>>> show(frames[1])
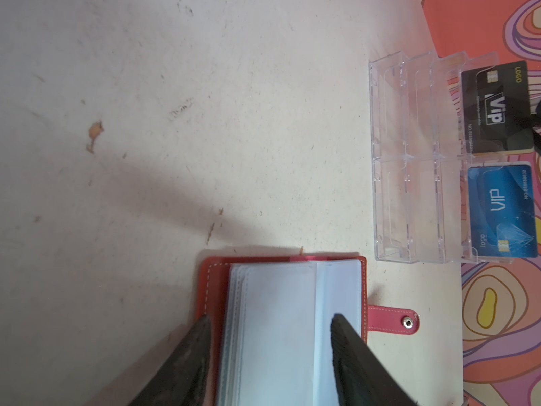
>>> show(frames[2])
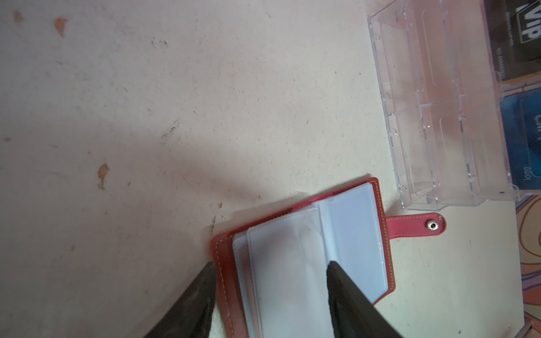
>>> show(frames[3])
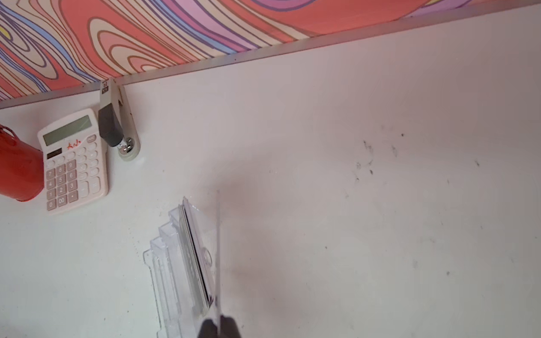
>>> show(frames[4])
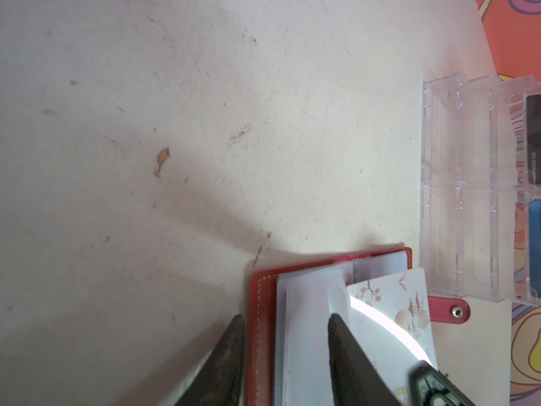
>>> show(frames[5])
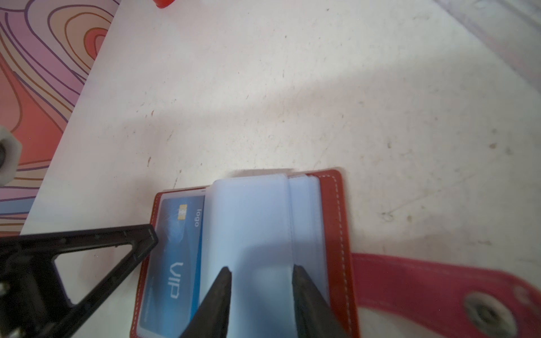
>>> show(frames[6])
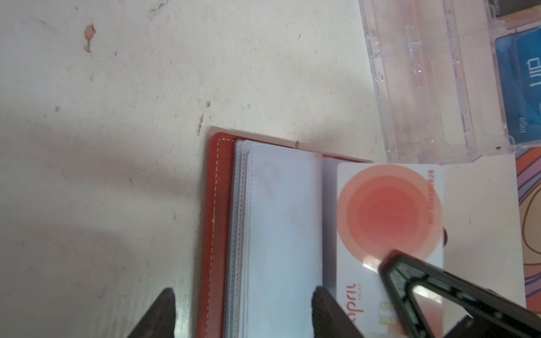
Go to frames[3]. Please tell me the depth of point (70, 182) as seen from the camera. Depth: 406 millimetres.
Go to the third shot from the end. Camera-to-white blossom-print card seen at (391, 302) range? Somewhere near 140 millimetres.
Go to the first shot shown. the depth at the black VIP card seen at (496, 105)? 231 millimetres from the camera.
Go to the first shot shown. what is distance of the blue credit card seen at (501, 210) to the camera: The camera is 228 millimetres from the blue credit card seen at (501, 210).
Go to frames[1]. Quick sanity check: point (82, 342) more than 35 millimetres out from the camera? Yes
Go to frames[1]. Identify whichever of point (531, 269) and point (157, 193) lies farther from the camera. Point (531, 269) is the farther one.
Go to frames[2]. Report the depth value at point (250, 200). I'd say 121 millimetres.
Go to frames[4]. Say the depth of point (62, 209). Maybe 73 millimetres.
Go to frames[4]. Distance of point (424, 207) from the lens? 220 millimetres, roughly.
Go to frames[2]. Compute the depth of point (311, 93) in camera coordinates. Roughly 152 millimetres from the viewpoint.
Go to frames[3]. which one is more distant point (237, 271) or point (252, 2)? point (252, 2)
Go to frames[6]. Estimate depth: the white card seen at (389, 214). About 160 millimetres.
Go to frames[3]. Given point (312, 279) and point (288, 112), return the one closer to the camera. point (312, 279)
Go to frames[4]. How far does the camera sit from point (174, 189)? Point (174, 189) sits about 90 millimetres away.
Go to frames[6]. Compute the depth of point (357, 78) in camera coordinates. It's roughly 227 millimetres from the lens.
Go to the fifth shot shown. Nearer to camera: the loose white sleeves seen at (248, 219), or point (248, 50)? The loose white sleeves seen at (248, 219).
